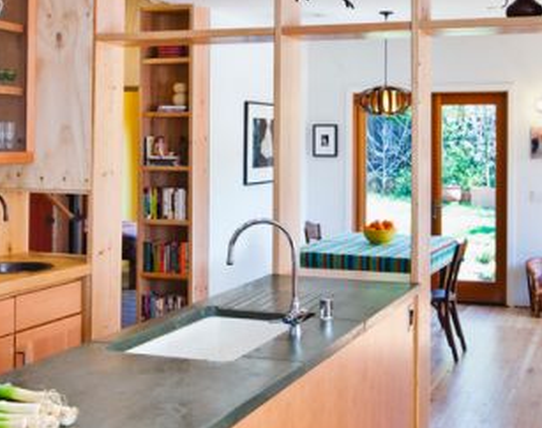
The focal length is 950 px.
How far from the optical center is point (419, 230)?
4.21 m

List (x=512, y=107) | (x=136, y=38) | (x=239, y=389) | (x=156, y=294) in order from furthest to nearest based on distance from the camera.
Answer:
(x=512, y=107) → (x=156, y=294) → (x=136, y=38) → (x=239, y=389)

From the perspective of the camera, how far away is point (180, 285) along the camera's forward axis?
6.95 meters

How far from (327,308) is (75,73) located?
2108 millimetres

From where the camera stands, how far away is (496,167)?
9.65 metres

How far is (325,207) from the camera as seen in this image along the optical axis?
1026 centimetres

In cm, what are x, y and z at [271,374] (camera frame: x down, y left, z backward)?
(41, 0, -245)

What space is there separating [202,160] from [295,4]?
8.35 ft

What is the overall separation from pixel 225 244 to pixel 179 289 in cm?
62

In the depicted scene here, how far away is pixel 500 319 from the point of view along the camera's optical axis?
352 inches

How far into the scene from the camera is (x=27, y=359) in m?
4.20

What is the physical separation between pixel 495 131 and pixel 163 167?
164 inches

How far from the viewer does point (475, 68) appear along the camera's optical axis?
9620 millimetres

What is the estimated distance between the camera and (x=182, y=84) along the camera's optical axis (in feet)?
22.5

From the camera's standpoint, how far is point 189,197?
22.2 feet

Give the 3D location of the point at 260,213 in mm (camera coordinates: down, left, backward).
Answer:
(-8, 92, -8119)

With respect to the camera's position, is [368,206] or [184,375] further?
[368,206]

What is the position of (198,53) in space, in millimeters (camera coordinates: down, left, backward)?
(-1138, 516, -6750)

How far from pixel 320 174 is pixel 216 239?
10.8 feet

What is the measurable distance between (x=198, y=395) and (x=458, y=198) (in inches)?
311

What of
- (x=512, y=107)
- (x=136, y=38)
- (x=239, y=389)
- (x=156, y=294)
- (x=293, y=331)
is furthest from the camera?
(x=512, y=107)

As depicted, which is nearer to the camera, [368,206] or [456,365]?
[456,365]

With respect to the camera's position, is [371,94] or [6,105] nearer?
[6,105]
